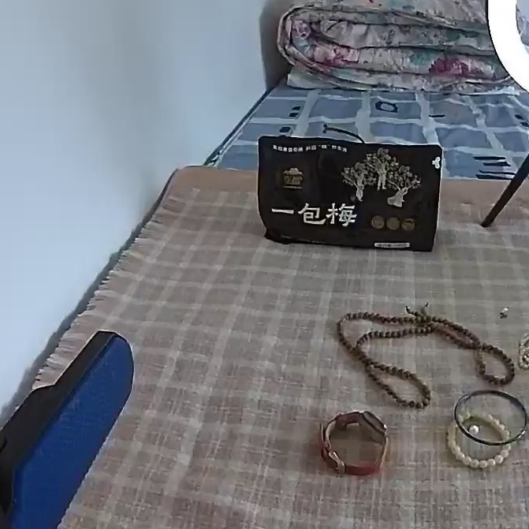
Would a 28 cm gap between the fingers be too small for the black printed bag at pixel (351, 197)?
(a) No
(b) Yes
a
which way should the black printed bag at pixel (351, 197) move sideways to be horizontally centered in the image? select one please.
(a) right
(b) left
b
